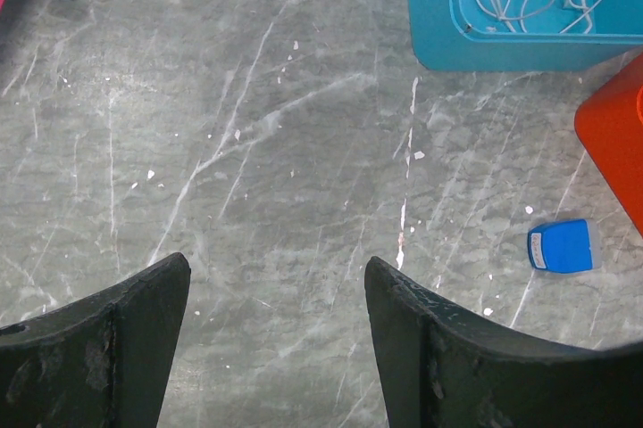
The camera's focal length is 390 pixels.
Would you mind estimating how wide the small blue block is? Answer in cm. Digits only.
5.7
